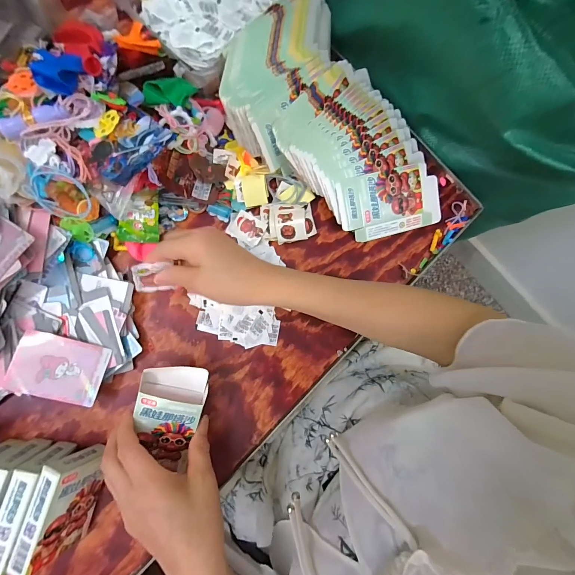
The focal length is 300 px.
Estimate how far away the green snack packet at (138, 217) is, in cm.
35.6
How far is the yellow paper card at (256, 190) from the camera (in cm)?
37.7
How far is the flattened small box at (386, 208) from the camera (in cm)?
40.1
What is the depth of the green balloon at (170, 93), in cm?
33.4
